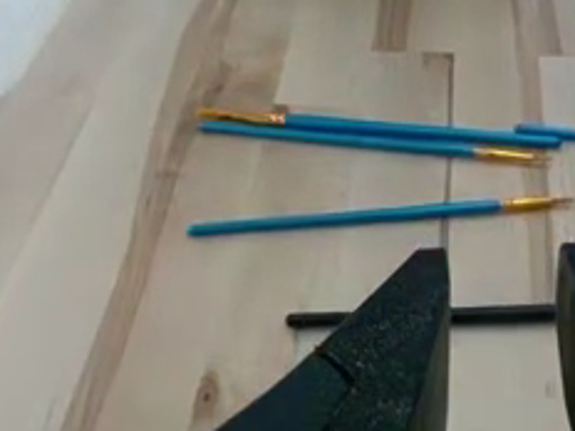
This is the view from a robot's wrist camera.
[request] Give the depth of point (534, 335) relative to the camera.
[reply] roughly 297 mm
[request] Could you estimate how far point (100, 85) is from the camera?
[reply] roughly 425 mm
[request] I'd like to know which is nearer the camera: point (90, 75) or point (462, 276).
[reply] point (462, 276)
